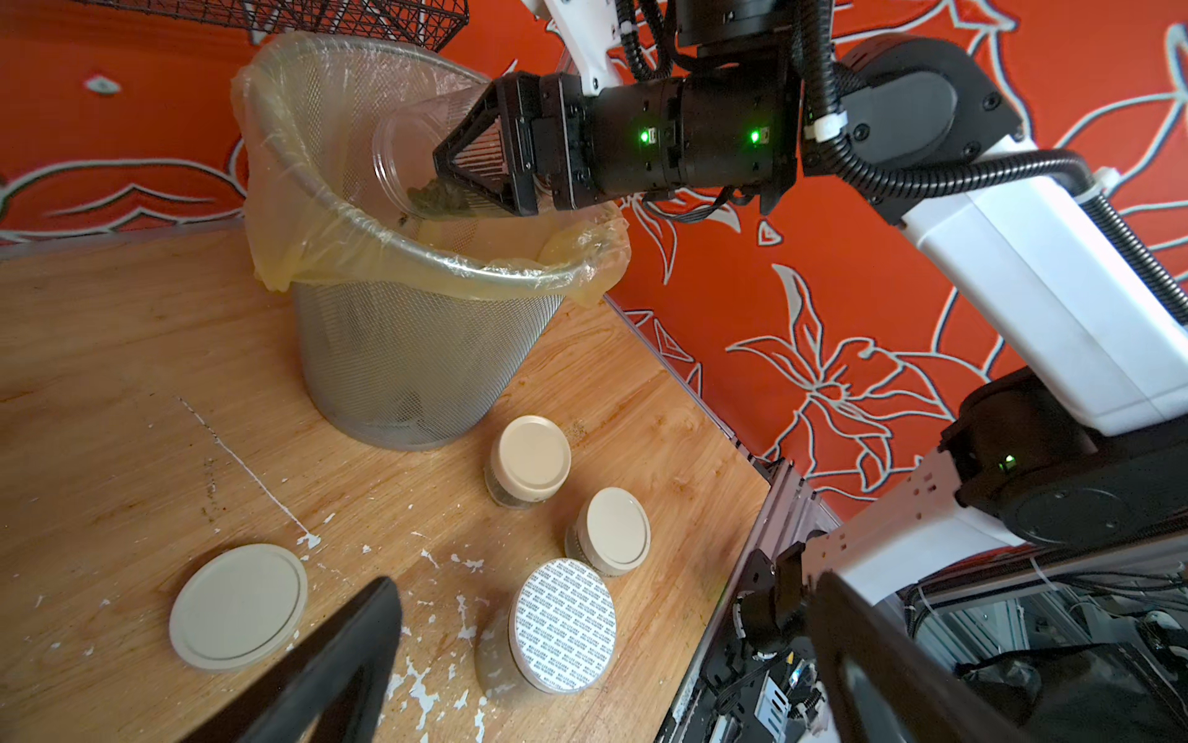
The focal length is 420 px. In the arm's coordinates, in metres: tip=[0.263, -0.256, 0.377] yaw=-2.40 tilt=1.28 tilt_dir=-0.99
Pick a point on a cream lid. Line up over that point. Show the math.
Cream lid: at (529, 452)
Spot straight below the gripper: (386, 733)
Offset right in the image ≈ 0.062 m
Offset up in the image ≈ 0.207 m
Image right, in the arm's axes = (cos(yaw), sin(yaw)) = (cos(-2.40), sin(-2.40)) = (-0.737, -0.675)
Image up, in the arm's axes = (-sin(yaw), cos(yaw)) = (0.675, -0.737)
Move = offset right · image right + offset up · image up = 0.062 · (-0.737, -0.675) + 0.207 · (0.675, -0.737) = (0.094, -0.194) m
New position = tip + move = (0.263, -0.256) + (0.094, -0.194) = (0.357, -0.450) m
Distance to move = √(0.094² + (-0.194)²) = 0.216 m
Lined up already (within 0.02 m)? 0.216 ≥ 0.02, so no
